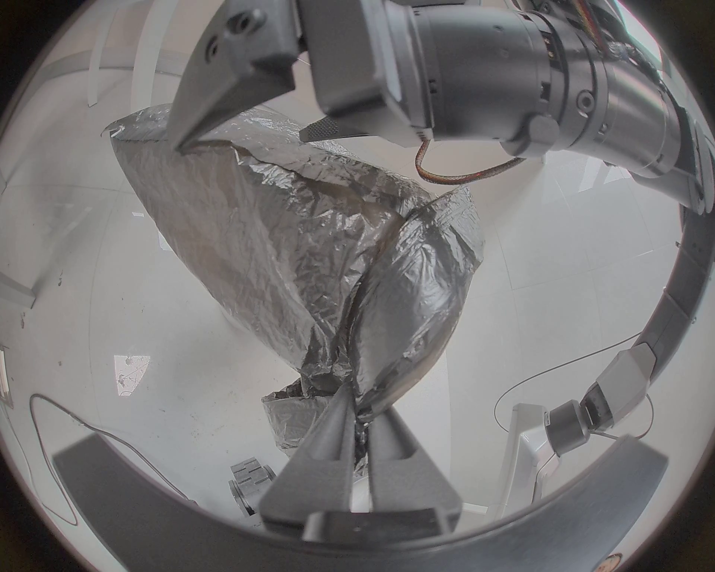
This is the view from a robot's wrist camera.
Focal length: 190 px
- nearer the camera? the point at (x=187, y=298) or the point at (x=501, y=393)
- The point at (x=187, y=298).
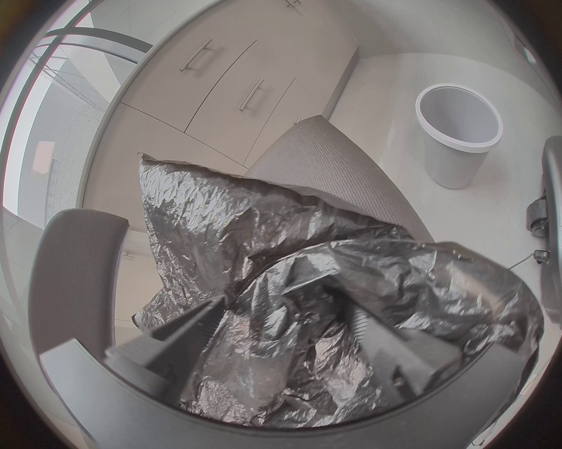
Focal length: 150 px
- nearer the camera? the point at (x=392, y=171) or the point at (x=397, y=209)
- The point at (x=397, y=209).
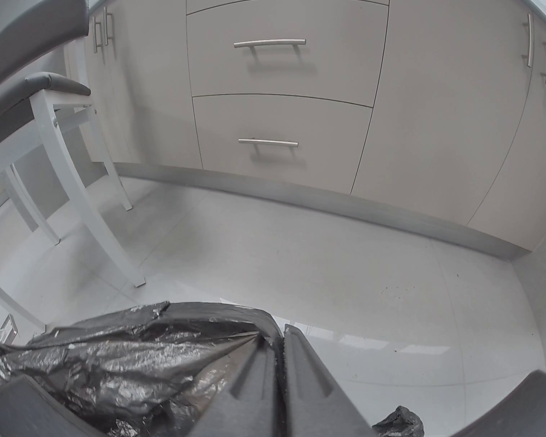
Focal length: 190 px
- nearer the camera? the point at (x=263, y=201) or the point at (x=228, y=161)
- The point at (x=228, y=161).
